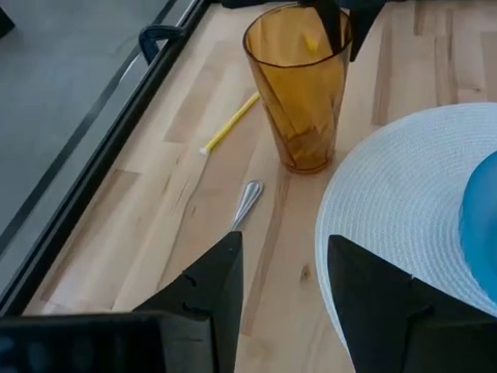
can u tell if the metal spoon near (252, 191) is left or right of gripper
For the metal spoon near (252, 191), it's left.
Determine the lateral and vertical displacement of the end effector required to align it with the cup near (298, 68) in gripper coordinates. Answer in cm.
Shift 2.0 cm right and 5.5 cm up.
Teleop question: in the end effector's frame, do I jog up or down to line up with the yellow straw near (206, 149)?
You'd move down.
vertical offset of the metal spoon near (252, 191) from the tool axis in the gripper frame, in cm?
It's 7.6 cm down in the gripper's frame.
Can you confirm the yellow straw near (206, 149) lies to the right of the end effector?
nope
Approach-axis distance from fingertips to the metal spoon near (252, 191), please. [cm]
The metal spoon near (252, 191): 26.1 cm.
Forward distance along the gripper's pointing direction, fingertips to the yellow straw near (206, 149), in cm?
31.9 cm in the pointing direction.
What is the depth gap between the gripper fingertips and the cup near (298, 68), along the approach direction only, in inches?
Estimated 7.0 in.
